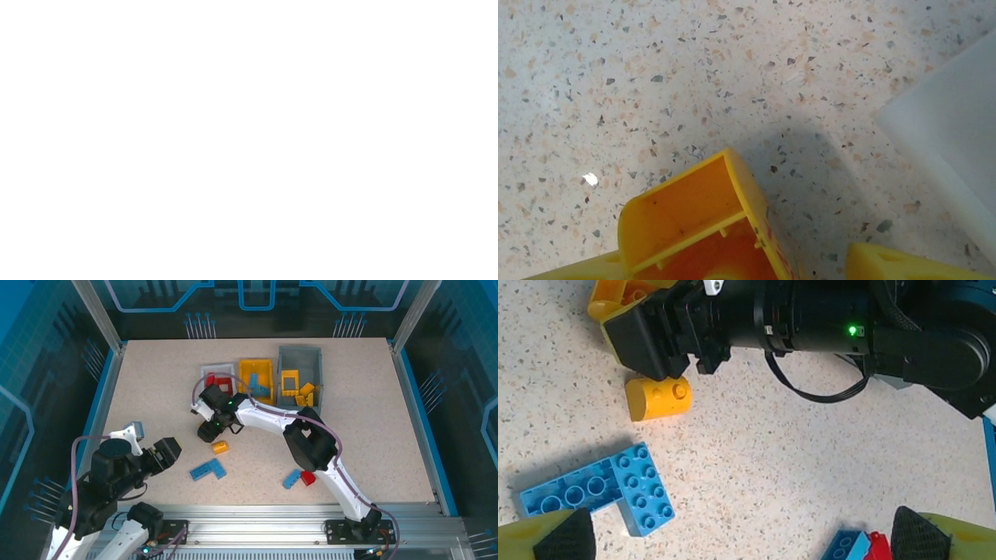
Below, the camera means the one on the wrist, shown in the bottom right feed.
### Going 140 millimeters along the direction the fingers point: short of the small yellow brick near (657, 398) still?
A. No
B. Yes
B

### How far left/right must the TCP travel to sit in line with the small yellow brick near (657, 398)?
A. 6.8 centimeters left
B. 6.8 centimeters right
A

